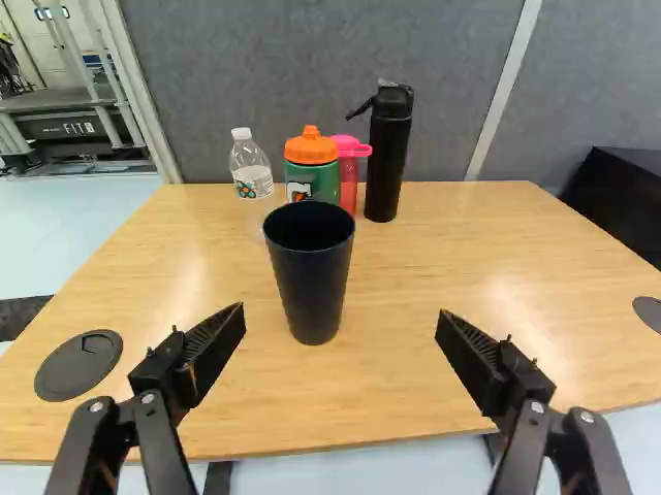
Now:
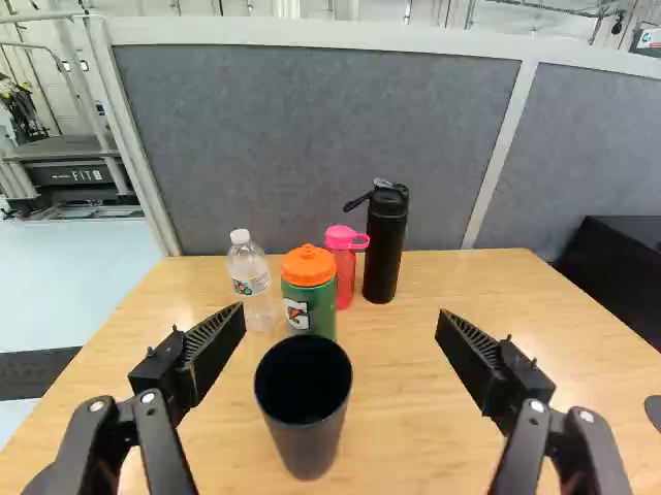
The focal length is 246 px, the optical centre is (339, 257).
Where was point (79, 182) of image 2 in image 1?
[71, 135]
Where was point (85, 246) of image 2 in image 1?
[84, 201]
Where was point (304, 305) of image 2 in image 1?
[307, 187]
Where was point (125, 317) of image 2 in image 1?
[133, 230]
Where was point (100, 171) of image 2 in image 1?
[92, 123]
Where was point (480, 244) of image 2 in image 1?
[485, 176]
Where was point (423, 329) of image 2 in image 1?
[424, 243]
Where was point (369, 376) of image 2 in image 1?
[369, 276]
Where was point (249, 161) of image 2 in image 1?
[247, 75]
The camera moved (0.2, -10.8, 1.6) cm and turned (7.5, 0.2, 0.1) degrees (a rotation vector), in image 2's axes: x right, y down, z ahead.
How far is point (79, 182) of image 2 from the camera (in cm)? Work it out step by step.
Same point in image 1: (71, 135)
Lens distortion: too large to triangulate
Depth ≈ 230.0 cm
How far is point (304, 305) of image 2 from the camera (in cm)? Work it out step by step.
Same point in image 1: (307, 187)
Lens distortion: small
Without the rotation = (307, 187) rotated by (-7.5, -0.2, -0.1) degrees = (307, 221)
Parallax in y = 221 - 305 = -84 px
Pixels from centre = 221 - 257 = -36 px
Depth = (focal length * move down - pixels from centre * move ahead) / parallax = (246 * (-10.8) - (-36) * 1.6) / (-84) = (-2656.8 - (-57.6)) / (-84) = -2599.2 / (-84) = 30.9 cm
